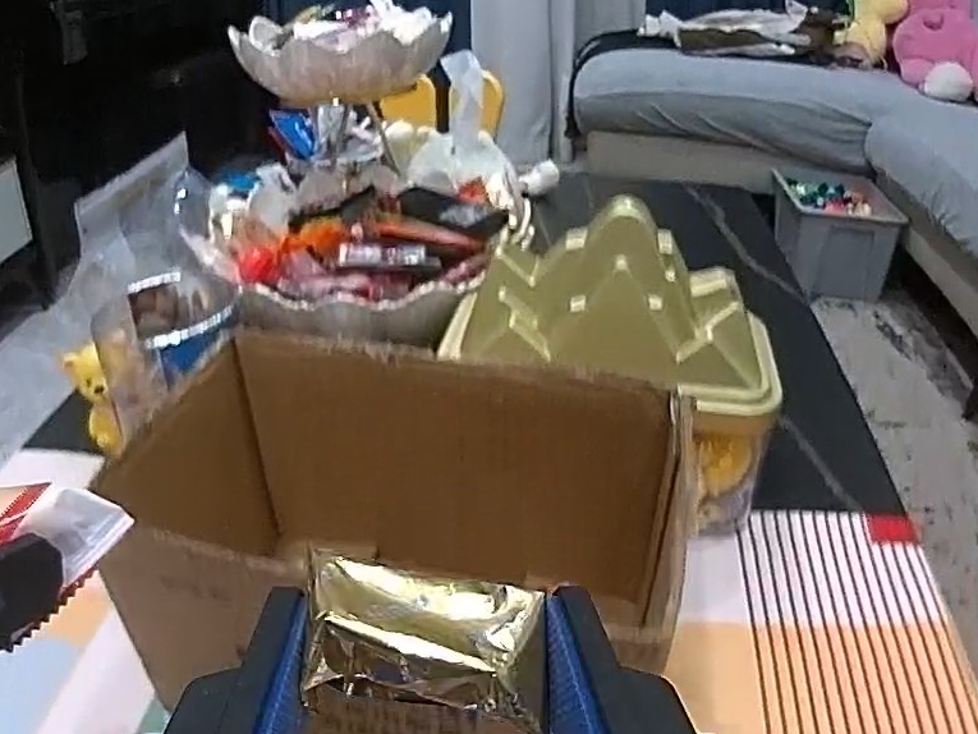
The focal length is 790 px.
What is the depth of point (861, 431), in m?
0.56
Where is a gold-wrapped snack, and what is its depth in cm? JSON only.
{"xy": [462, 643], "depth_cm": 10.8}
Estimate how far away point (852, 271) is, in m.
1.57
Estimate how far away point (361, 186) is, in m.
0.74
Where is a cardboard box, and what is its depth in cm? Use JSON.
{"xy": [290, 446], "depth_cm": 43.4}
